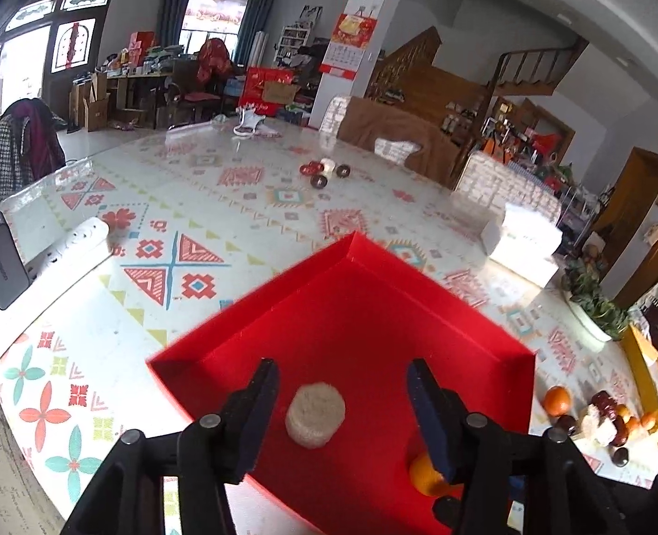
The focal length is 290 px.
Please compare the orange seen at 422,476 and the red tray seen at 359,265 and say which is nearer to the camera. The orange.
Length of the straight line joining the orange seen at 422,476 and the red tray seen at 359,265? 20.9 centimetres.
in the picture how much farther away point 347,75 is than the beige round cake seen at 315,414 200.2 centimetres.
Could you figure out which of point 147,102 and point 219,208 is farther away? Point 147,102.
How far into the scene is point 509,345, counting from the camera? 23.5 centimetres.
